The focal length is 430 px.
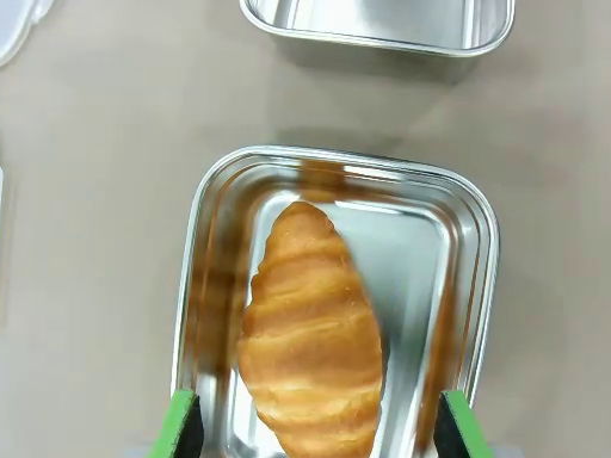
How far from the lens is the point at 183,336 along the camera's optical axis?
18.1 centimetres

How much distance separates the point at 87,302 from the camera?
0.254m

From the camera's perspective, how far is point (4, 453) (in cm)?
28.6

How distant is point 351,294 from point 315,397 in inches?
1.85

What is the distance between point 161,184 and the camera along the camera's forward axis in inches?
9.44

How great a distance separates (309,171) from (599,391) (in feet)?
0.674

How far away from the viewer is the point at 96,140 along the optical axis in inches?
9.78

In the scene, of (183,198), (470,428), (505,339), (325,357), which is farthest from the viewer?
(183,198)

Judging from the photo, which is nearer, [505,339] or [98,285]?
[505,339]

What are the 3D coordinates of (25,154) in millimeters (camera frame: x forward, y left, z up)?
(262, 202, 55)

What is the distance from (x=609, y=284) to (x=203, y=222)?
0.212 metres

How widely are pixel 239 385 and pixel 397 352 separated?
0.086 m

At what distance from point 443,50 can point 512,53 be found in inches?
1.84

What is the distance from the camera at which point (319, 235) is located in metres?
0.190

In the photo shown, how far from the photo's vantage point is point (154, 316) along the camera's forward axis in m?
0.244

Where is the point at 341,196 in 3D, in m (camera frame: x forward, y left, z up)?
(0.212, -0.018, 0.016)

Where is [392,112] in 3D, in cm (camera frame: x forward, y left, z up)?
(21.4, -4.4, 6.0)

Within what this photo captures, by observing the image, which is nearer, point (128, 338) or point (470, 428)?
point (470, 428)

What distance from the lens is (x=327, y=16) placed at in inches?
8.50

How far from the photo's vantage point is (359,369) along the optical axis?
17.3cm

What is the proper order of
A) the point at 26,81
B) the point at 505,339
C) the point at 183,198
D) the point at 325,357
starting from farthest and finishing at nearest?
the point at 26,81 > the point at 183,198 > the point at 505,339 > the point at 325,357

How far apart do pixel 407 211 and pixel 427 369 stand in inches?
3.19

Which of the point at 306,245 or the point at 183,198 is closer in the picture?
the point at 306,245
